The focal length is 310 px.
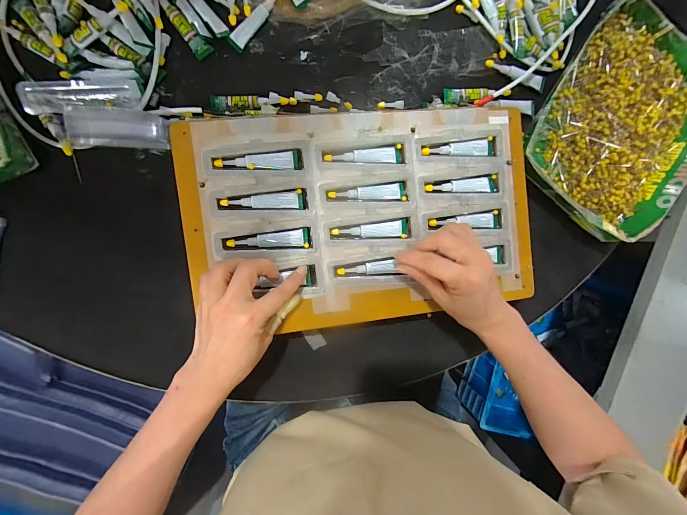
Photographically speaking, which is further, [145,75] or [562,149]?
[562,149]

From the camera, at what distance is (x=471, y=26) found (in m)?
0.386

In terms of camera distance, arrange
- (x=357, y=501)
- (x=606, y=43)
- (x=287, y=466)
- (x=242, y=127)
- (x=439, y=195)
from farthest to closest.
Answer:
(x=606, y=43)
(x=439, y=195)
(x=242, y=127)
(x=287, y=466)
(x=357, y=501)

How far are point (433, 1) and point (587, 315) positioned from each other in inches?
28.89

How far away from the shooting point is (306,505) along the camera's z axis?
203 millimetres

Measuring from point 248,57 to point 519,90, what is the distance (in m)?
0.333

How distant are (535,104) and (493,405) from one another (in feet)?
1.750

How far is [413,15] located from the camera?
0.376m

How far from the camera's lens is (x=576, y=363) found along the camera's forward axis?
2.314ft

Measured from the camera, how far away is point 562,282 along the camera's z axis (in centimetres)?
43.1

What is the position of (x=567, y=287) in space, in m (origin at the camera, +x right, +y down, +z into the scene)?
(0.318, 0.043, 0.432)

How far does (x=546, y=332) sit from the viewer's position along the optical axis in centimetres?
73.9

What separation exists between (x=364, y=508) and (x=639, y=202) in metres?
0.496

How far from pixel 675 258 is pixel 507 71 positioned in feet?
1.171

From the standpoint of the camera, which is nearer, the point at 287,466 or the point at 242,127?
the point at 287,466

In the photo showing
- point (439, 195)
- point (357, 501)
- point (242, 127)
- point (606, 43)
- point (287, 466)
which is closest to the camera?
point (357, 501)

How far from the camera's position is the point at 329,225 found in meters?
0.335

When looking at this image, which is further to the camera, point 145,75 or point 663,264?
point 663,264

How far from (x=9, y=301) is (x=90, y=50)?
0.876 ft

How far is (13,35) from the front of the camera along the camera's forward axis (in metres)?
0.317

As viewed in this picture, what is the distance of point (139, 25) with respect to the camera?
1.074 ft

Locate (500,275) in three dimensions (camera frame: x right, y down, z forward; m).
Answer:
(0.185, 0.022, 0.362)

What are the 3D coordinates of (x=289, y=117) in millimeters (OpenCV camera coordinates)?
(-54, -144, 324)
